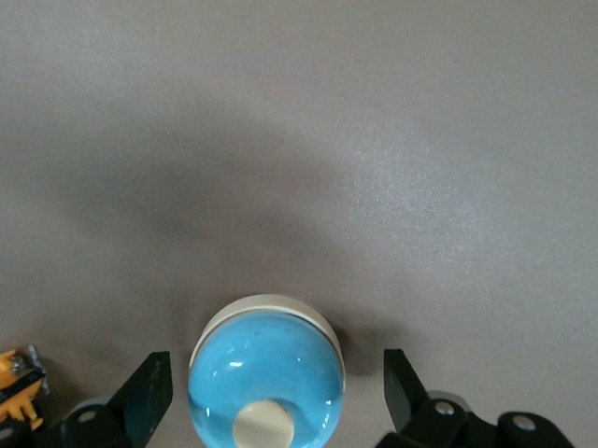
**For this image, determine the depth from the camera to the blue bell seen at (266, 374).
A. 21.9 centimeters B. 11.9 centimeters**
B.

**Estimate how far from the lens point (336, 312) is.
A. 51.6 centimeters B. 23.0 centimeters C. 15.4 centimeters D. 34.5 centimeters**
C.

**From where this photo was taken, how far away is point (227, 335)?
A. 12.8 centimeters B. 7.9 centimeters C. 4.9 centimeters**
A.

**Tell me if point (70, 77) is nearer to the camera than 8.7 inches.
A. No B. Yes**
B.

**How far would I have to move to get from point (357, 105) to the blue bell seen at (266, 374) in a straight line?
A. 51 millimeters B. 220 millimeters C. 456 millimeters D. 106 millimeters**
D.

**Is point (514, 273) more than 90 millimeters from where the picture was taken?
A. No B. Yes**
B.

